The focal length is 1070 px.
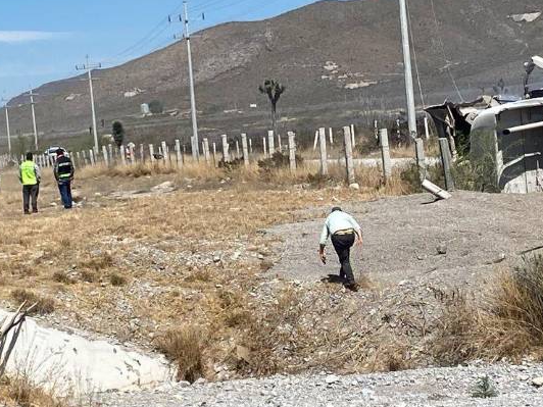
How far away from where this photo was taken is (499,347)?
12.6 metres

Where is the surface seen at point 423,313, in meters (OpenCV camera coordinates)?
(1.94, 1.41, 13.65)

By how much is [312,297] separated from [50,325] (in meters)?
3.48

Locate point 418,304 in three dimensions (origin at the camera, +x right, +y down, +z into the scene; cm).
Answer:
(191, 131, 1381)

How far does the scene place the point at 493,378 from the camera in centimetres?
1167

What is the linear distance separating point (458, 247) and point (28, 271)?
6.50 metres

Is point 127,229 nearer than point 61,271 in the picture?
No

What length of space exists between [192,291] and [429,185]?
24.1ft

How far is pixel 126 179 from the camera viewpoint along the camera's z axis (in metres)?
43.9

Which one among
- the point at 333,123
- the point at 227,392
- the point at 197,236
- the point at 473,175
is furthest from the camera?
the point at 333,123

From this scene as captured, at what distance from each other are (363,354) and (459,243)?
3901mm

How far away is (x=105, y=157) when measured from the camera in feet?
196

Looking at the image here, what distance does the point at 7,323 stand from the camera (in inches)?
524

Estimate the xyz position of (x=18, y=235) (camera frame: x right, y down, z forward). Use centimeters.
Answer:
(-461, 57, 2002)

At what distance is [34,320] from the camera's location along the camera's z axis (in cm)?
1407

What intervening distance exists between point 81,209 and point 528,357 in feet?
56.9

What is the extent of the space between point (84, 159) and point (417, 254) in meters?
55.0

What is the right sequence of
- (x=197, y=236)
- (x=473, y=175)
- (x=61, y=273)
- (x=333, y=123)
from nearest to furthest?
(x=61, y=273)
(x=197, y=236)
(x=473, y=175)
(x=333, y=123)

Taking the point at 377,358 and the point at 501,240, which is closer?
the point at 377,358

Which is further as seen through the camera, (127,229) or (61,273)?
(127,229)

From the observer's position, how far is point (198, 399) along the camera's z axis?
1219 centimetres

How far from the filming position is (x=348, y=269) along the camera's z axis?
1494cm

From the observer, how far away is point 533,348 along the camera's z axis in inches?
494
